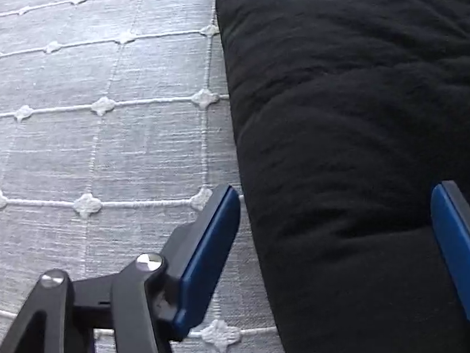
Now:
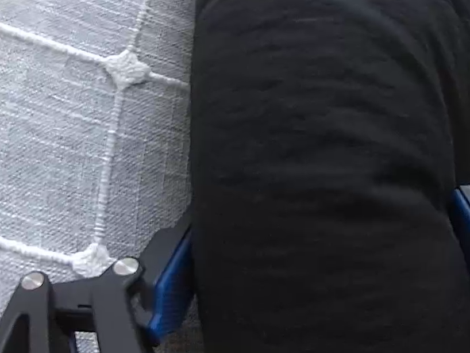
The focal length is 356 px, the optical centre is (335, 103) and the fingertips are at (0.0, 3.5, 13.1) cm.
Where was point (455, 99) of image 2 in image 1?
[443, 136]
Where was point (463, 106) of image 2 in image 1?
[458, 134]
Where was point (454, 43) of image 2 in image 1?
[430, 92]
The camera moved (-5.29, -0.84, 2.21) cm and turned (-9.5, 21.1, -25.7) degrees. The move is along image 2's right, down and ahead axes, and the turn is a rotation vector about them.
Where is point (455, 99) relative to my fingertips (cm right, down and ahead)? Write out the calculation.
Same point in image 1: (443, 136)
Lens distortion: small
Without the rotation = (443, 136) rotated by (9.5, -21.1, 25.7) degrees = (301, 91)
Disparity in x = 301 - 455 = -154 px
Pixels from centre = 301 - 335 = -34 px
Depth = (focal length × move right - pixels from centre × move ahead) / disparity = (356 × (-5.29) - (-34) × 2.21) / (-154) = (-1883.24 - (-75.14)) / (-154) = -1808.1 / (-154) = 11.7 cm
Right of the camera ≈ 4.1 cm
Down from the camera ≈ -0.2 cm
From the fingertips = (right, down, depth) - fingertips = (4.1, -0.2, 11.7) - (0.0, 3.5, 13.1) = (4.1, -3.7, -1.4) cm
Would the fingertips close on that exact spot? no
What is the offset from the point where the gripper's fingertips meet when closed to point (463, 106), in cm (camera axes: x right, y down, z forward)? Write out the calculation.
Same point in image 1: (458, 134)
Lens distortion: small
Without the rotation = (458, 134) rotated by (9.5, -21.1, 25.7) degrees = (315, 95)
Disparity in x = 315 - 463 = -148 px
Pixels from centre = 315 - 335 = -20 px
Depth = (focal length × move right - pixels from centre × move ahead) / disparity = (356 × (-5.29) - (-20) × 2.21) / (-148) = (-1883.24 - (-44.2)) / (-148) = -1839.04 / (-148) = 12.4 cm
Right of the camera ≈ 4.7 cm
Down from the camera ≈ 0.1 cm
From the fingertips = (right, down, depth) - fingertips = (4.7, 0.1, 12.4) - (0.0, 3.5, 13.1) = (4.7, -3.4, -0.7) cm
Would the fingertips close on that exact spot? no
